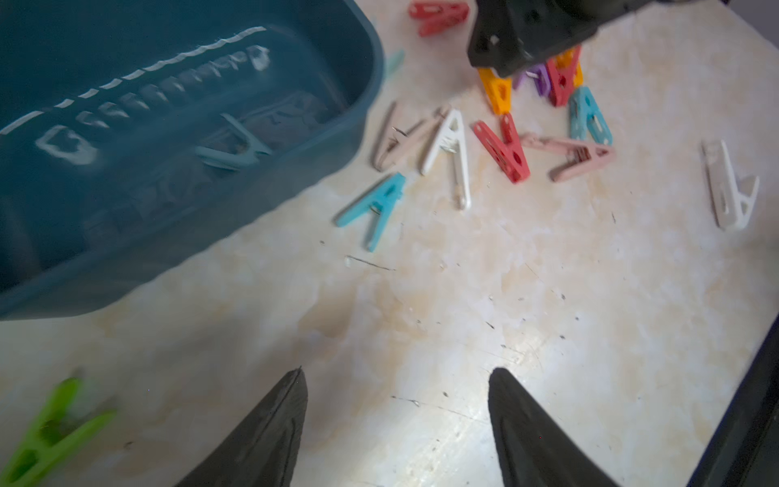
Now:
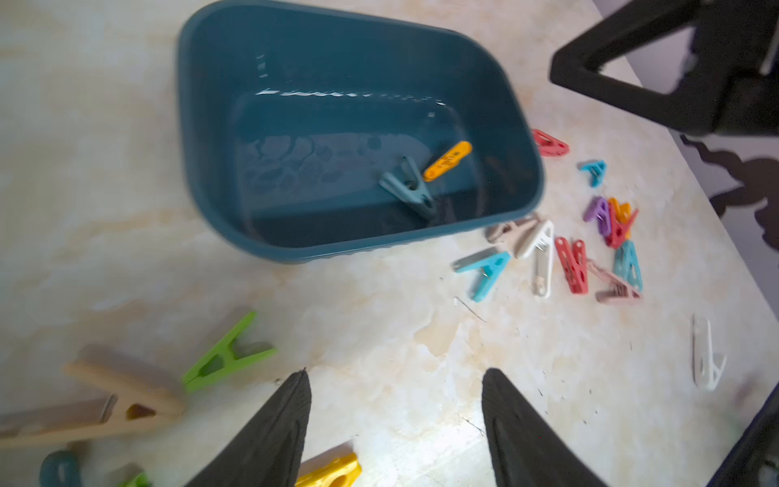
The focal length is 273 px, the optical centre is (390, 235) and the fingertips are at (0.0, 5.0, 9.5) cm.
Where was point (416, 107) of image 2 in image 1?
[238, 51]
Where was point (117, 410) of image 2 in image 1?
out of view
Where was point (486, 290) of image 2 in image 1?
[380, 231]
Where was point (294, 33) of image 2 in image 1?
out of view
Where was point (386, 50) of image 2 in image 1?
out of view
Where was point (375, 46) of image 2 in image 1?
out of view
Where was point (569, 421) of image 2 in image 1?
[539, 343]
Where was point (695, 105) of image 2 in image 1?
out of view
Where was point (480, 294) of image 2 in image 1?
[374, 239]
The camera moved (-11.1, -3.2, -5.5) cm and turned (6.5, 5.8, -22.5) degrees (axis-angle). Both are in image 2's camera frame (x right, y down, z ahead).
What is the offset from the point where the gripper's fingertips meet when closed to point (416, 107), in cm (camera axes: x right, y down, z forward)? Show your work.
Match in image 1: (238, 51)
Lens distortion: small
With the camera's turn undone = (238, 51) rotated by (-6.5, -5.8, 22.5) degrees = (290, 39)
Shift in x = 290 − 416 = -126 px
Pixels from centre = 290 − 390 = -100 px
Depth = (focal length × move right − pixels from centre × move ahead) ÷ shift = (273 × (-11.1) − (-100) × (-5.5)) ÷ (-126) = (-3030.3 − 550) ÷ (-126) = -3580.3 ÷ (-126) = 28.4 cm
Right of the camera ≈ 2.6 cm
Down from the camera ≈ -12.4 cm
From the fingertips = (right, down, depth) − fingertips = (2.6, -12.4, 28.4) − (0.0, 5.0, 9.5) = (2.6, -17.4, 18.9) cm
Between the fingers? no
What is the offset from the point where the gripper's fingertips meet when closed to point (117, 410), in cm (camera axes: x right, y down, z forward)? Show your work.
Match in image 1: out of view, so can't triangulate
Depth by eye ≈ 13.7 cm
Right of the camera ≈ -13.8 cm
Down from the camera ≈ 8.3 cm
From the fingertips = (right, down, depth) − fingertips = (-13.8, 8.3, 13.7) − (0.0, 5.0, 9.5) = (-13.8, 3.3, 4.2) cm
Between the fingers? no
